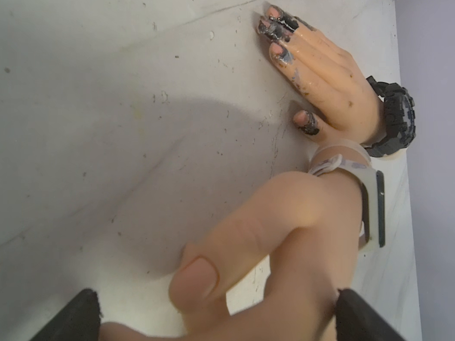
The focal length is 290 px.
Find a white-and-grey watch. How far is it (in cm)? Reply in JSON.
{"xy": [373, 209], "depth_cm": 16.9}
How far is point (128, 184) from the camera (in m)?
0.128
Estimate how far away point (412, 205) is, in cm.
59.7
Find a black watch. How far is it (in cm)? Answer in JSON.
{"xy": [395, 119], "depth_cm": 27.5}
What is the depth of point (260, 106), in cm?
20.9
